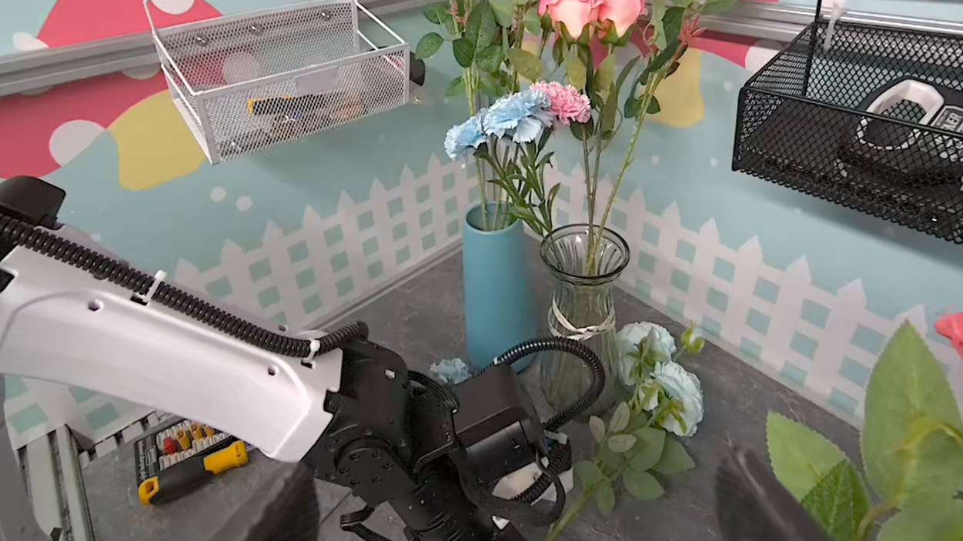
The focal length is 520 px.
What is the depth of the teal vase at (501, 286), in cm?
66.5
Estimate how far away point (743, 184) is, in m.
0.682
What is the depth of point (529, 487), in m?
0.416
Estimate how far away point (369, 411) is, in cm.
33.0
